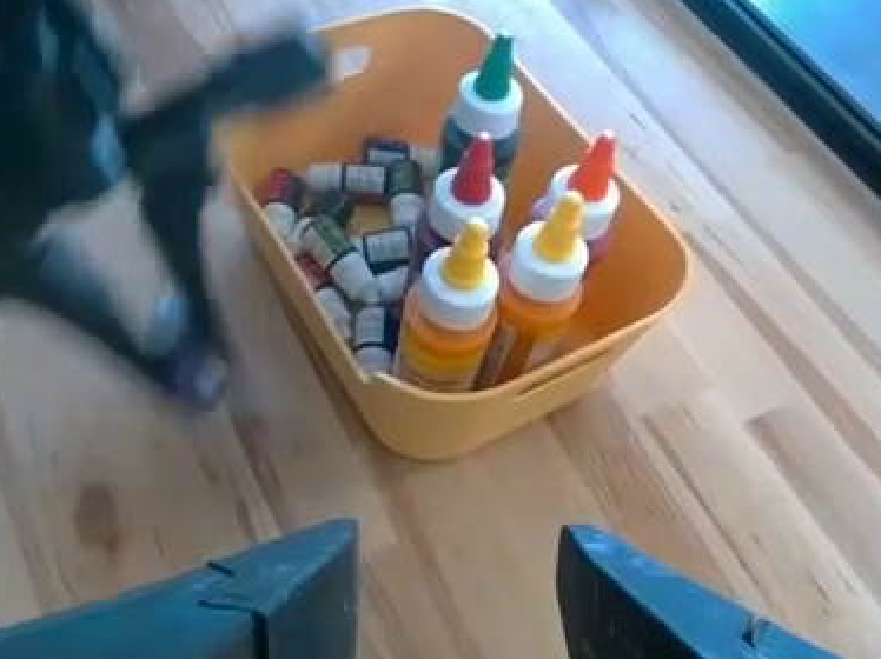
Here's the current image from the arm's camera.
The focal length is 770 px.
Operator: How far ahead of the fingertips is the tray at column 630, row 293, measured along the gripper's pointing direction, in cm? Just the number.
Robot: 23.8
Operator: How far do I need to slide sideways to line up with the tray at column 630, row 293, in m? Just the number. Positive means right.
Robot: 0.091
